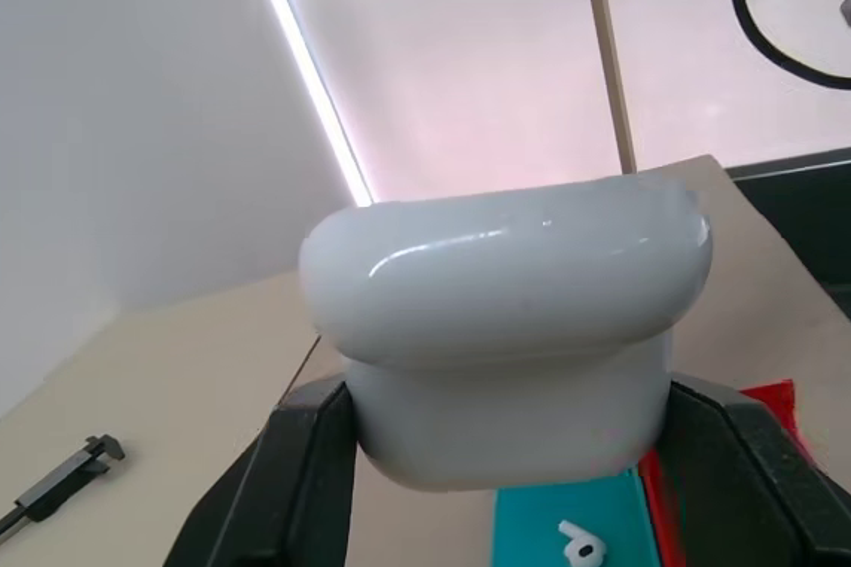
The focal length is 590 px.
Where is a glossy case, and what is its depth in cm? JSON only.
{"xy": [508, 343], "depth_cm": 7.1}
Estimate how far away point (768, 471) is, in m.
0.066
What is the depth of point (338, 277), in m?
0.069
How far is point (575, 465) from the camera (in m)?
0.090
